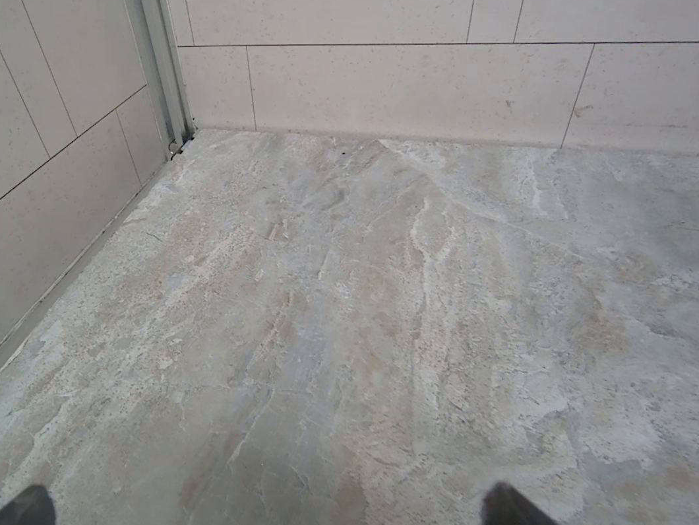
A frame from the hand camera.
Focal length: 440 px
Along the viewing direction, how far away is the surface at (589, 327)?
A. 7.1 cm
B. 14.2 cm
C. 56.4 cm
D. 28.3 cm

D. 28.3 cm

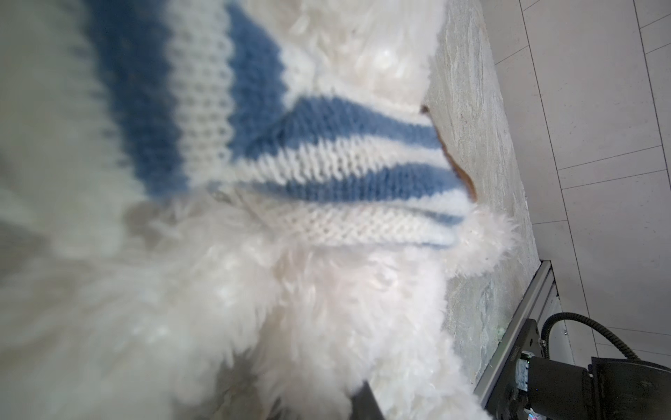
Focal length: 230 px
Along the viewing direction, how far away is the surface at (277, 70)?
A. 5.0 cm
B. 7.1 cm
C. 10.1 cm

A. 5.0 cm

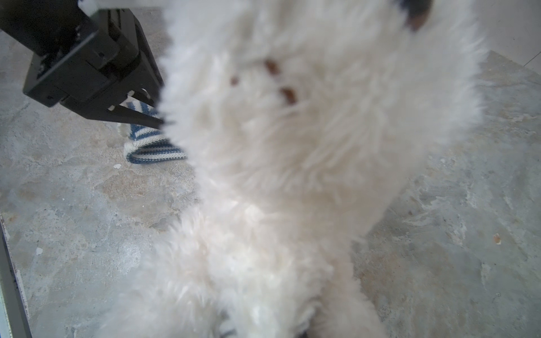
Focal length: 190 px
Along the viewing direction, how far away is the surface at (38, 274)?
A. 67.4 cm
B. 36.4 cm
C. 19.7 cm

C. 19.7 cm

